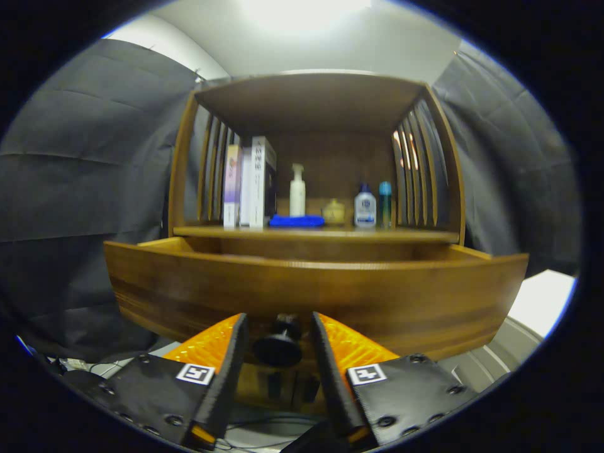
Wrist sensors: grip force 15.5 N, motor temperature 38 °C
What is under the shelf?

A wooden drawer

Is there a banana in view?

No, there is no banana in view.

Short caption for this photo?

Gripper at a wooden drawer

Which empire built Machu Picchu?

The Inca Empire

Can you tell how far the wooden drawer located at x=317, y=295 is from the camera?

Estimated at 157 mm.

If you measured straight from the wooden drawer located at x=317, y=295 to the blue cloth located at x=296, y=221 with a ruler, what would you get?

roughly 361 mm

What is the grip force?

15.5 N

